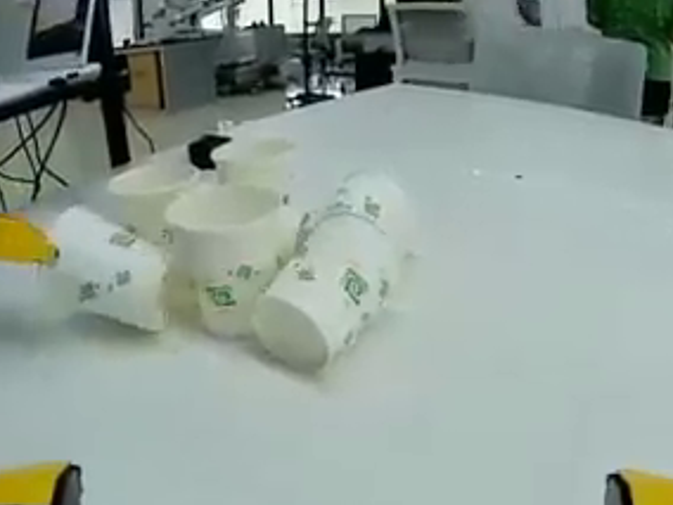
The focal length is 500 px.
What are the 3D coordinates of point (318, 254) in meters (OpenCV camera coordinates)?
(-0.011, 0.002, 0.297)

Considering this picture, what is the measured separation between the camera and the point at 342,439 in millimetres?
227

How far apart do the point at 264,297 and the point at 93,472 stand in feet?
0.437

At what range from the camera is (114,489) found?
0.197m

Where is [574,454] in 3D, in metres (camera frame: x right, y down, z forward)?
(0.113, 0.099, 0.207)

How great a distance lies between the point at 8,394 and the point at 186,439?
122mm

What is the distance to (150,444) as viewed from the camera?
0.728 ft

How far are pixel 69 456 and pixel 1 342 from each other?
0.425ft

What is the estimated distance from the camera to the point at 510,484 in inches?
7.79

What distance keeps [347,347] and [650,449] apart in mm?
172

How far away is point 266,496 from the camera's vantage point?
0.199 metres

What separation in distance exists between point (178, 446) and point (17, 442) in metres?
0.093

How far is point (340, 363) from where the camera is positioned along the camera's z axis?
10.72 inches

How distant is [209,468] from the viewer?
211 millimetres

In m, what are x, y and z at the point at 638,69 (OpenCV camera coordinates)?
(0.704, -0.411, 0.952)

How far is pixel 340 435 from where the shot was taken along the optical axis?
22.9 cm

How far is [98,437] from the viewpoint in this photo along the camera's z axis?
0.729 ft
